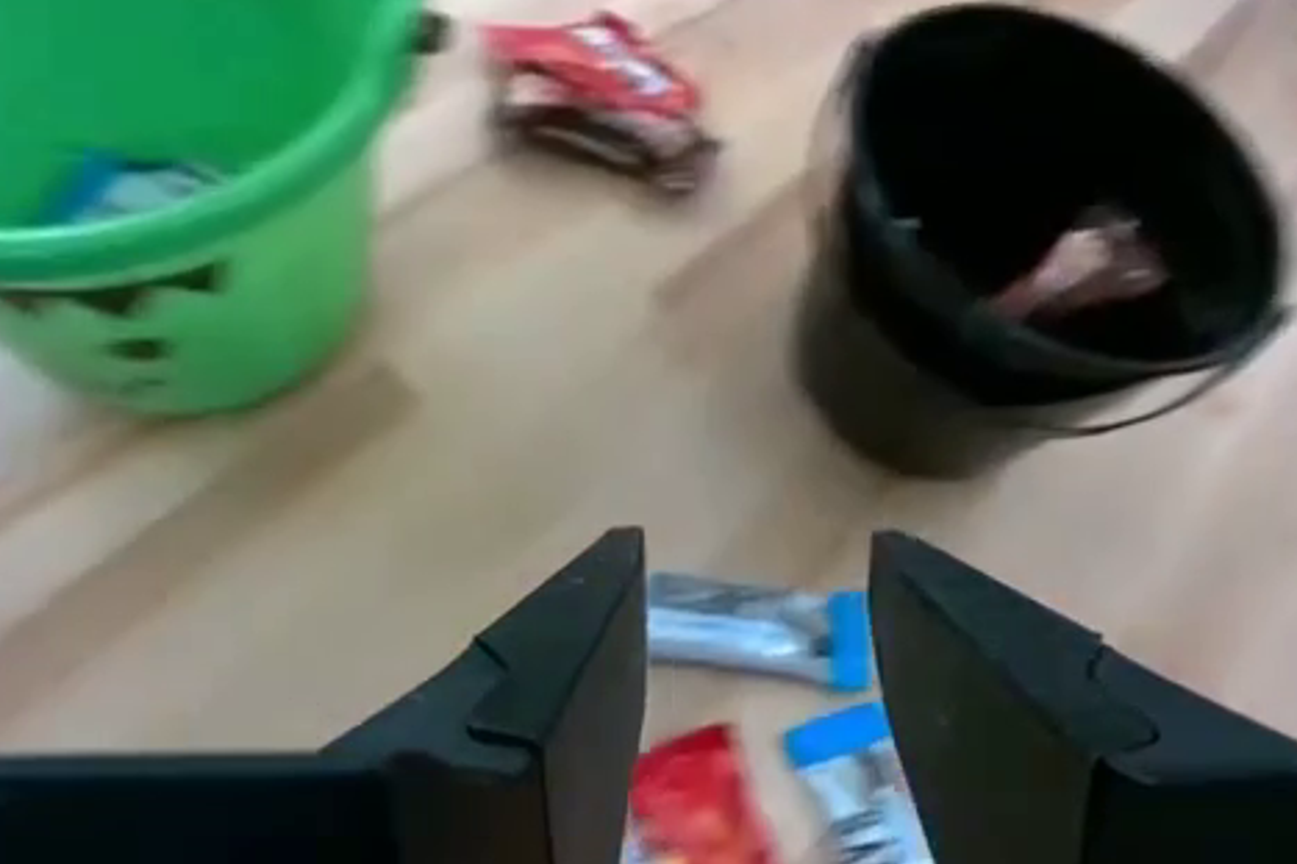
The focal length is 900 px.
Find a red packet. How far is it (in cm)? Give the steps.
Position in the image: (692, 807)
Opposite edges: (655, 855), (755, 812)
Size in the image = √((755 - 655)² + (855 - 812)²) = 109 px
Actual size ≈ 3.3 cm
Distance = focal length · actual size / size in the image = 900 · 3.3 / 109 = 27.2 cm
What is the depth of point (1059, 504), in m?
0.356
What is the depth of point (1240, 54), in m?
0.523
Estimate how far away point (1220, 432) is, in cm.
38.9
